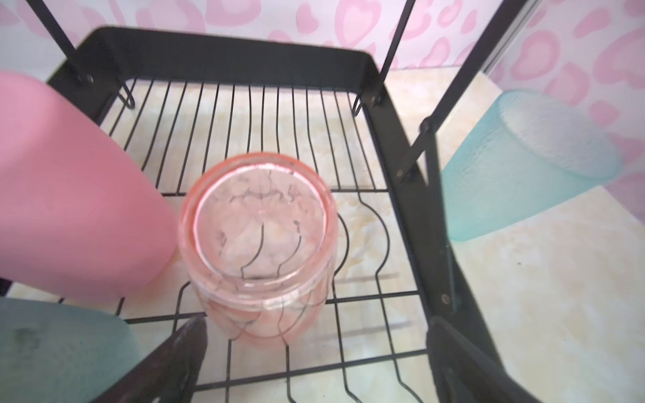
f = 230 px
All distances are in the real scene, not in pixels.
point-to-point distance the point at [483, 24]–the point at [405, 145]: 405mm
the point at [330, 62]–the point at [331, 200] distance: 225mm
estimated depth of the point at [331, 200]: 98mm
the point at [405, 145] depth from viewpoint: 193mm
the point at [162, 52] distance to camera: 240mm
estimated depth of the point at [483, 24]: 408mm
